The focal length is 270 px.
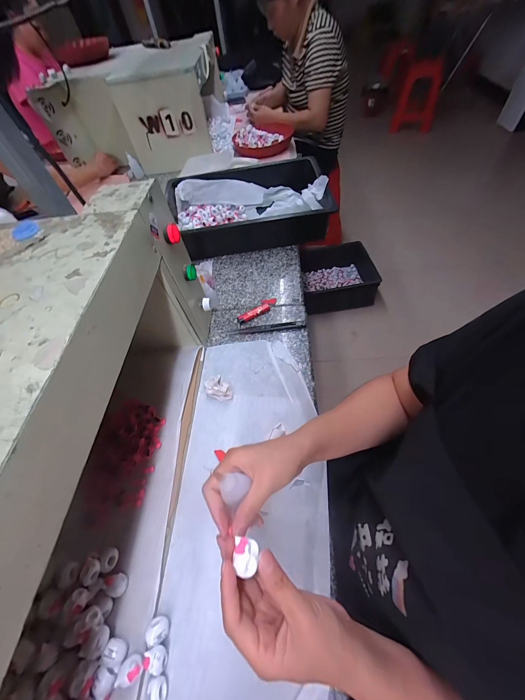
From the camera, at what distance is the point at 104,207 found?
0.345m

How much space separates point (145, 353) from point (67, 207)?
25.8cm

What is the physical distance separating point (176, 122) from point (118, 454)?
1.187m

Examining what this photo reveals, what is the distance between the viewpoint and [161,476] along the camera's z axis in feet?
1.329

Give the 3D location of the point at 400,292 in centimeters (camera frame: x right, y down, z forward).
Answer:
(87.8, -36.4, 168.8)

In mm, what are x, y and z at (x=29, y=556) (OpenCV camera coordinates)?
(-155, 137, 177)

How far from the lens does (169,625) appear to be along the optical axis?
31.8cm

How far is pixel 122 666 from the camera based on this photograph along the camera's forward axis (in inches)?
11.27

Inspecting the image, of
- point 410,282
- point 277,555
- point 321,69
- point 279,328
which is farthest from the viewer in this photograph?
point 410,282

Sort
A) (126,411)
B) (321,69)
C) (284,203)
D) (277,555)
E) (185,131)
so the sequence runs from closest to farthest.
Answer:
(277,555) < (126,411) < (284,203) < (185,131) < (321,69)

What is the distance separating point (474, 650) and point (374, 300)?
1663mm

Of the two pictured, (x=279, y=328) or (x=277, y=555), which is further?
(x=279, y=328)

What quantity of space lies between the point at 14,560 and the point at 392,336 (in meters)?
1.765

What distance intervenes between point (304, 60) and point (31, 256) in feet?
5.624

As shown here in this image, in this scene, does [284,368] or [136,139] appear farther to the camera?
[136,139]

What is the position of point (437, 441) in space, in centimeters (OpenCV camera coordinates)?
(16.3, 8.5, 24.8)

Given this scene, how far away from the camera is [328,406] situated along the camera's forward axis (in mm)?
1336

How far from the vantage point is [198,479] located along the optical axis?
0.403 meters

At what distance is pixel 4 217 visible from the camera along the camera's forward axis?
0.778 meters

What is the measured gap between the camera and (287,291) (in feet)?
2.076

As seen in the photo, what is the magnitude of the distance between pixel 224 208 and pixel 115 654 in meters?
0.954

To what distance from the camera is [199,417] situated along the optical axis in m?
0.454
